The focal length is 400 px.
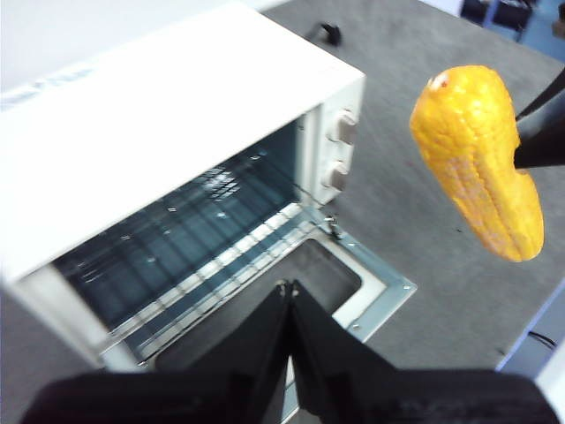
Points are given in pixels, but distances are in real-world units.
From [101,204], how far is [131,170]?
0.123ft

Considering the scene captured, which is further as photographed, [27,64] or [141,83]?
[27,64]

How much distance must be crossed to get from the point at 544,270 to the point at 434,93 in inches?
16.01

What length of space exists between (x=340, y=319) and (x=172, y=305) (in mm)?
178

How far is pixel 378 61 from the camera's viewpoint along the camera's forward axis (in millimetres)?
796

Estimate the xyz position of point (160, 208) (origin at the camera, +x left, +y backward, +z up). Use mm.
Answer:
(167, -521, 5)

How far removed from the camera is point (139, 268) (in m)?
0.468

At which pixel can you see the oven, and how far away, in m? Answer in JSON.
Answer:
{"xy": [176, 149], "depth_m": 0.336}

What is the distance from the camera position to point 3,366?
42.0cm

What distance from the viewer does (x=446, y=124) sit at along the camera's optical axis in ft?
0.666

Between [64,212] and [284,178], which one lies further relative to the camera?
[284,178]

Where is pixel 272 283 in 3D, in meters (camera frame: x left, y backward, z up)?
(0.020, -0.491, -0.086)

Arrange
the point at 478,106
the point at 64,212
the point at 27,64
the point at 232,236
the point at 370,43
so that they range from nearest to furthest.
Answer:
the point at 478,106
the point at 64,212
the point at 232,236
the point at 27,64
the point at 370,43

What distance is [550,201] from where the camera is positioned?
22.58 inches

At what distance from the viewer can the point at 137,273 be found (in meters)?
0.463

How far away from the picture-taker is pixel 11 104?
1.232 ft

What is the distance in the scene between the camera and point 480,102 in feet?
0.637

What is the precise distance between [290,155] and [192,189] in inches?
6.26
